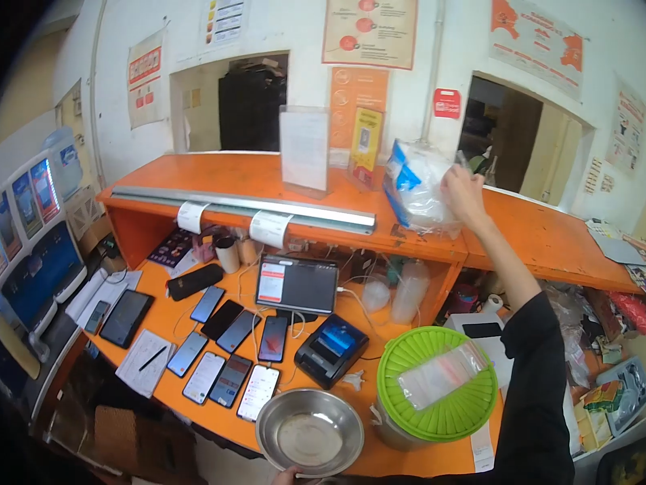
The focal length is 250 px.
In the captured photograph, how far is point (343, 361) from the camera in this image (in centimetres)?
57.7

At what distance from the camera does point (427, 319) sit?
626 millimetres

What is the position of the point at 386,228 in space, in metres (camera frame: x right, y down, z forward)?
(0.129, -0.030, 0.493)

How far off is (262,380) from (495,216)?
815 mm

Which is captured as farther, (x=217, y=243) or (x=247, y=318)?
(x=217, y=243)

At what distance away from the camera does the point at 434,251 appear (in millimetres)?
459

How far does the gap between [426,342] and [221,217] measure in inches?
20.76

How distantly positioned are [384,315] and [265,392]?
1.480ft

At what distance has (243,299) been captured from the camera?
2.789ft

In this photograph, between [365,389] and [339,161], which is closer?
[365,389]

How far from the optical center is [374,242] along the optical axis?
0.466m

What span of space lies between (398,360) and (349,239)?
25.3 centimetres

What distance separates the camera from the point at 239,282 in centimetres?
91.7

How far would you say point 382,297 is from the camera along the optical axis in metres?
0.801

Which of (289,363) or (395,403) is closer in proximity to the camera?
(395,403)

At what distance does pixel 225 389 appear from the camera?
21.87 inches

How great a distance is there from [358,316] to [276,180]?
498mm

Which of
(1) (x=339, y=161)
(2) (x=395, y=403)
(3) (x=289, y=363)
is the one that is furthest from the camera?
(1) (x=339, y=161)

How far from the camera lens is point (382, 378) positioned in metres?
0.380

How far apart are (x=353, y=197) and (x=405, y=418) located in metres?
0.502

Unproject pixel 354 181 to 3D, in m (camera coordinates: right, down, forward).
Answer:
(0.089, -0.175, 0.691)

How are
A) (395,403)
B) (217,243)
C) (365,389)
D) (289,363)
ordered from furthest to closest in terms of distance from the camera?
(217,243)
(289,363)
(365,389)
(395,403)

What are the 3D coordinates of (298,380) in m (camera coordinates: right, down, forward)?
(-0.076, 0.368, 0.595)
